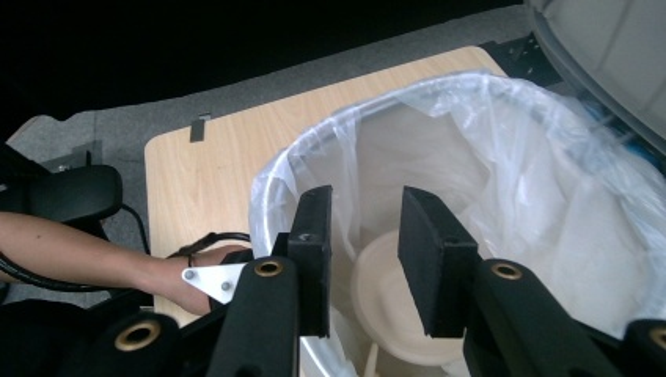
estimated depth of the spot at (222, 272)	0.26 m
the spot at (440, 29) behind the spot at (193, 77) (depth)	0.30 m
camera-to-spot at (71, 313) distance	0.50 m
the spot at (285, 222) distance from lens	0.20 m
nearer of the spot at (442, 159) and the spot at (41, 211)	the spot at (442, 159)
